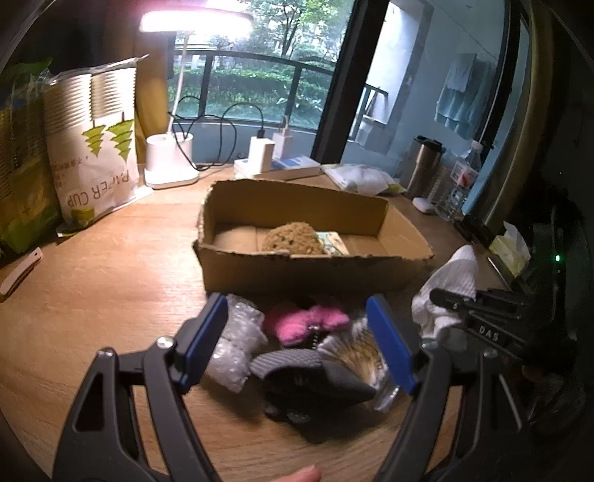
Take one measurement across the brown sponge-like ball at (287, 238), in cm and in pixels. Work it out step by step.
Physical size ≈ 6.0 cm
Edges: (264, 238), (319, 238)
Apparent size = 319 − 264 = 55 px
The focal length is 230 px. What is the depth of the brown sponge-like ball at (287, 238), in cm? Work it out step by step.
Distance = focal length × physical size / apparent size = 230 × 6.0 / 55 = 25.1 cm
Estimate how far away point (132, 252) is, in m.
0.224
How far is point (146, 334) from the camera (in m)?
0.160
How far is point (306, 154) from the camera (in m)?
0.687
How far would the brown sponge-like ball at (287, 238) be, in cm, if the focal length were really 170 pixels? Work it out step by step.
Distance = focal length × physical size / apparent size = 170 × 6.0 / 55 = 18.5 cm
